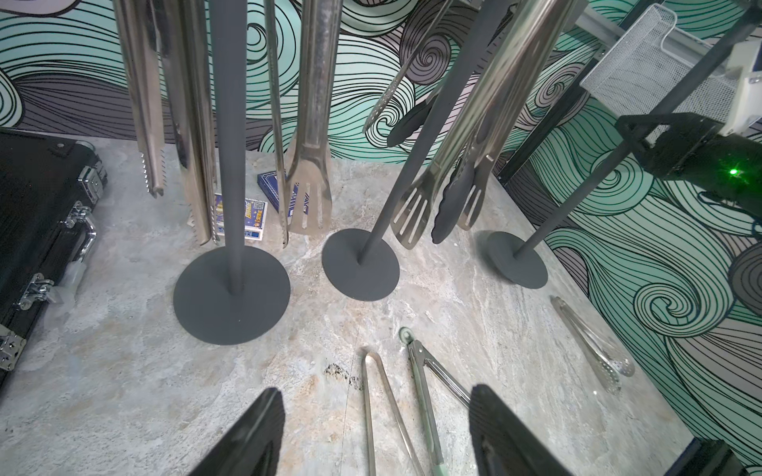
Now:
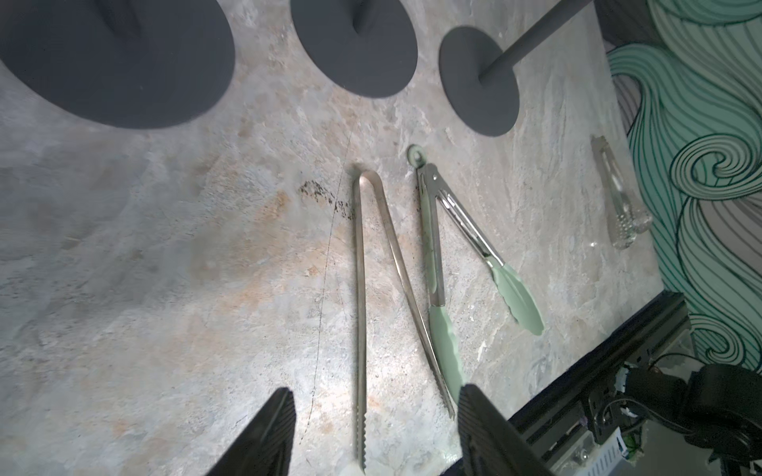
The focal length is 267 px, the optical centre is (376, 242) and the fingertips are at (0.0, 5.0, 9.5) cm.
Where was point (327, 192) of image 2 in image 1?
[343, 370]
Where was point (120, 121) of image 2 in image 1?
[224, 341]
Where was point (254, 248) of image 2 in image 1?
[292, 420]
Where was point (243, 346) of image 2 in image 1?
out of view
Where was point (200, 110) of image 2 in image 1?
[268, 327]
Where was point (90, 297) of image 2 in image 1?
[186, 466]
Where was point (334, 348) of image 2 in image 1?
out of view
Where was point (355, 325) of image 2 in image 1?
out of view
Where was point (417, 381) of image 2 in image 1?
out of view
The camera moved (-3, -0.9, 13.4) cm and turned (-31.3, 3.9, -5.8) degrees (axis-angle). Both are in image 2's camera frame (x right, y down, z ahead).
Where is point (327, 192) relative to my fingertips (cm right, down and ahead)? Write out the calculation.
Same point in image 1: (343, 370)
Lens distortion: small, but non-square pixels can throw off triangulation
Estimated depth ≈ 24.9 cm
Right of the camera ≈ -4.6 cm
Down from the camera ≈ -4.4 cm
From the fingertips = (right, down, depth) - fingertips = (-4.6, -4.4, 24.9) - (0.0, 5.0, 9.5) = (-4.6, -9.4, 15.4) cm
Would the fingertips close on that exact spot? no
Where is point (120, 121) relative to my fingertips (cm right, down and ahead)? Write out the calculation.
Same point in image 1: (224, 341)
Lens distortion: small
With the camera's turn undone = (224, 341) rotated by (31.3, -3.9, 5.8) degrees = (202, 174)
Parallax in x = 202 - 120 = 82 px
Pixels from centre = 202 - 376 = -174 px
Depth = (focal length * move right - pixels from centre * move ahead) / parallax = (267 * (-3) - (-174) * 13.4) / 82 = (-801 - (-2331.6)) / 82 = 1530.6 / 82 = 18.7 cm
Right of the camera ≈ -18.0 cm
Down from the camera ≈ -8.0 cm
From the fingertips = (right, down, depth) - fingertips = (-18.0, -8.0, 18.7) - (0.0, 5.0, 9.5) = (-18.0, -13.0, 9.2) cm
Would the fingertips close on that exact spot? no
